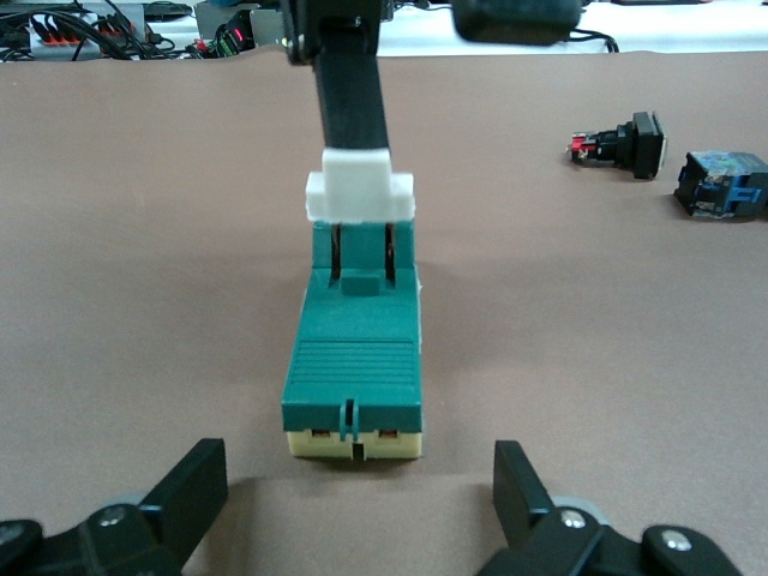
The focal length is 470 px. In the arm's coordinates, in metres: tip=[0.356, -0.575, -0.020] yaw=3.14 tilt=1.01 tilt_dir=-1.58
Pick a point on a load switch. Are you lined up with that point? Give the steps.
Load switch: pixel (354, 361)
Going straight down, the gripper lands at: (358, 469)
Offset right in the image ~ 0.000 m
Offset up in the image ~ 0.015 m
Image right, in the arm's axes = (cos(yaw), sin(yaw)) = (cos(3.14), sin(3.14)) = (-1.000, 0.002)
Image up, in the arm's axes = (-sin(yaw), cos(yaw)) = (-0.002, -1.000)
Move = offset right * image right + offset up * image up = 0.000 * (-1.000, 0.002) + 0.015 * (-0.002, -1.000) = (0.000, -0.015) m
Goal = tip + move = (0.356, -0.575) + (0.000, -0.015) = (0.356, -0.590) m
Distance to move = sqrt(0.000**2 + (-0.015)**2) = 0.015 m
Lined up (within 0.02 m)? 0.015 < 0.02, so yes
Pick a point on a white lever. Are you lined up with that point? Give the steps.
White lever: pixel (361, 192)
Going straight down, the gripper lands at: (358, 469)
Offset right in the image ~ 0.002 m
Offset up in the image ~ 0.062 m
Image right, in the arm's axes = (cos(yaw), sin(yaw)) = (cos(3.14), sin(3.14)) = (-1.000, 0.002)
Image up, in the arm's axes = (-sin(yaw), cos(yaw)) = (-0.002, -1.000)
Move = offset right * image right + offset up * image up = 0.002 * (-1.000, 0.002) + 0.062 * (-0.002, -1.000) = (-0.002, -0.062) m
Goal = tip + move = (0.356, -0.575) + (-0.002, -0.062) = (0.354, -0.637) m
Distance to move = sqrt((-0.002)**2 + (-0.062)**2) = 0.062 m
Lined up (within 0.02 m)? 0.062 >= 0.02, so no
